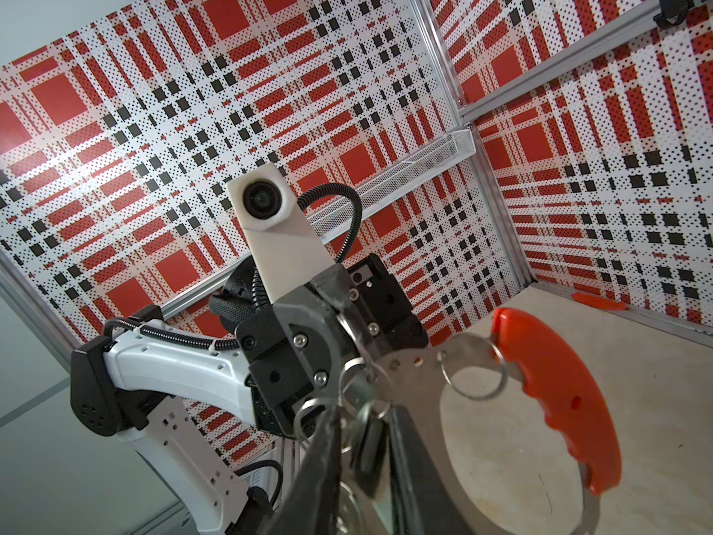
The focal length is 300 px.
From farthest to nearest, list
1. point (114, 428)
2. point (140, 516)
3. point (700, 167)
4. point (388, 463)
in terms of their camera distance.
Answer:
1. point (140, 516)
2. point (700, 167)
3. point (114, 428)
4. point (388, 463)

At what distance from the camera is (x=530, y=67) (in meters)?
0.531

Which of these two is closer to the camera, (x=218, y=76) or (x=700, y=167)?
(x=700, y=167)

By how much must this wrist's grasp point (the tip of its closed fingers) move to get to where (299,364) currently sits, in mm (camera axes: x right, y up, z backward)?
(-35, -5, -86)

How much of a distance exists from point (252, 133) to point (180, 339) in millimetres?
492

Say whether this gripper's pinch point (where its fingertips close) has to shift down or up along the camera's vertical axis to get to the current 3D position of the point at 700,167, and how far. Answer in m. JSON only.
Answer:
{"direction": "up", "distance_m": 0.177}

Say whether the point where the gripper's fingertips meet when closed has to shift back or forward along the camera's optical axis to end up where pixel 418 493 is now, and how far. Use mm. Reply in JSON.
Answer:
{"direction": "back", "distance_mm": 33}

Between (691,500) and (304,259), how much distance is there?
0.488 metres

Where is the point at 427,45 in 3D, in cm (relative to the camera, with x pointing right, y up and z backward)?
(17.1, 49.8, -70.4)

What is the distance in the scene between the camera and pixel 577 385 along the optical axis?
0.152 m

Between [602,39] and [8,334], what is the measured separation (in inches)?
47.52

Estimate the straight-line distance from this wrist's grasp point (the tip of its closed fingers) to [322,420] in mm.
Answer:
16

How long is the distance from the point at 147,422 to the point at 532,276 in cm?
90.5

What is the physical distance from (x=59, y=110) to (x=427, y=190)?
799 millimetres

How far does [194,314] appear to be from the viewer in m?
0.716

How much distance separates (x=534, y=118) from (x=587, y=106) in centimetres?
10.8

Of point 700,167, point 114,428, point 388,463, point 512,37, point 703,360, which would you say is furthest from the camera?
point 512,37

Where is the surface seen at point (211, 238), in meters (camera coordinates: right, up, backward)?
(-0.331, 0.063, -0.697)

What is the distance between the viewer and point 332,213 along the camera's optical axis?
2.280 ft

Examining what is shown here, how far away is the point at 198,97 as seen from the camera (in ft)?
2.111

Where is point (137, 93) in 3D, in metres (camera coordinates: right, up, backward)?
(-0.451, 0.335, -0.622)

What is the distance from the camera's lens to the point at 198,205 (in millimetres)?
680

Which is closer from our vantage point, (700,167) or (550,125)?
(700,167)

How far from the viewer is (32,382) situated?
702 millimetres

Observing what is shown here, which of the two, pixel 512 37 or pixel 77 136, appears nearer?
pixel 512 37

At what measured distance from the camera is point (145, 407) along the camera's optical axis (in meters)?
0.383

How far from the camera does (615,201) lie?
0.526 metres
